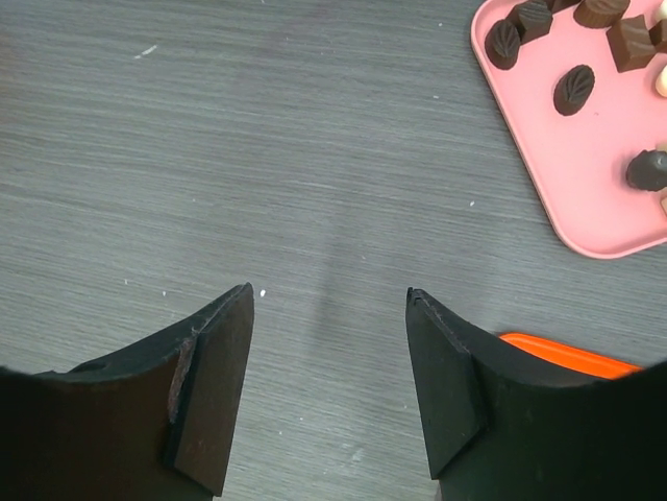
Grasp planning: width of the dark ridged chocolate near (573, 91)?
Answer: 0.023 m.
From the camera, how far is the pink tray near (577, 156)?
Answer: 0.302 m.
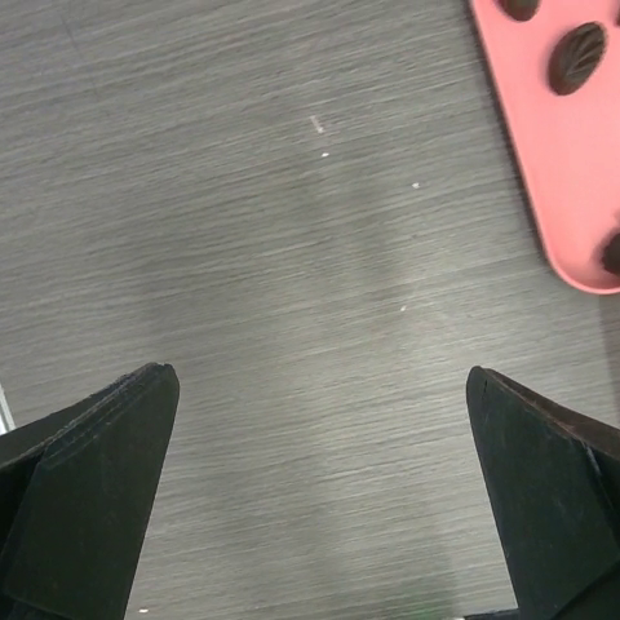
Grasp planning: width of the chocolate near (579, 52)?
Answer: 0.024 m.
From the camera, how far is the chocolate near (579, 52)?
Answer: 0.261 m.
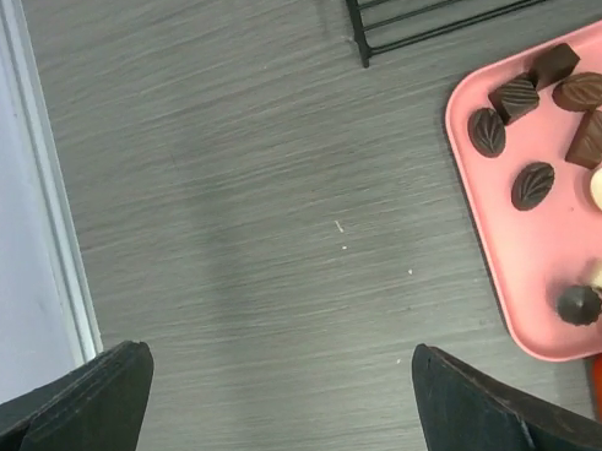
From the camera, how far is the pink tray near (540, 250)?
Answer: 0.353 m.
